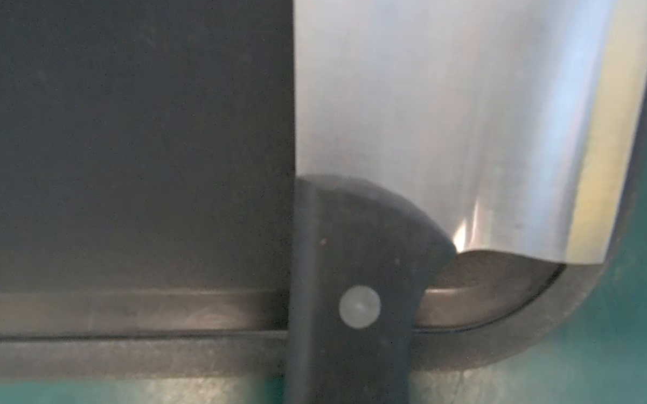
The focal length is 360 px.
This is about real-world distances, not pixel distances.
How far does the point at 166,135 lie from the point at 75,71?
0.070 ft

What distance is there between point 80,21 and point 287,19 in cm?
4.2

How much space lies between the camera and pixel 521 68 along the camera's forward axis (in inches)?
2.97

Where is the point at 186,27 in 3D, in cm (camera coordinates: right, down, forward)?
(-2.8, -3.3, 8.3)

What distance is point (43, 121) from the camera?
0.09 metres

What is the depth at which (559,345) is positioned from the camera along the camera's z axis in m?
0.09

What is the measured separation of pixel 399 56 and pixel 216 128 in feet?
0.14

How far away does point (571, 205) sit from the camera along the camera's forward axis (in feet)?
0.25

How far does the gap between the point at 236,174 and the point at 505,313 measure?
7.3 cm

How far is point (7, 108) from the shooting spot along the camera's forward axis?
8.5cm

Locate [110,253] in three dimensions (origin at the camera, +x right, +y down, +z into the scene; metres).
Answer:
(-0.049, 0.012, 0.088)

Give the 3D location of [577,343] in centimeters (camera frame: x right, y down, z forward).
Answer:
(6.7, 3.5, 8.6)

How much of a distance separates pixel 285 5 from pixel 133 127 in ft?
0.14

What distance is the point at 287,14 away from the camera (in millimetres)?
83

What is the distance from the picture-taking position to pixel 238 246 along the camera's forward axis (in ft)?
0.28

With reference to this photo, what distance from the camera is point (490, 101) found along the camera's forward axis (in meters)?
0.08

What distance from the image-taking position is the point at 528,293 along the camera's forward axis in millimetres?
85

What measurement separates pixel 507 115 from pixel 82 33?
0.09 meters
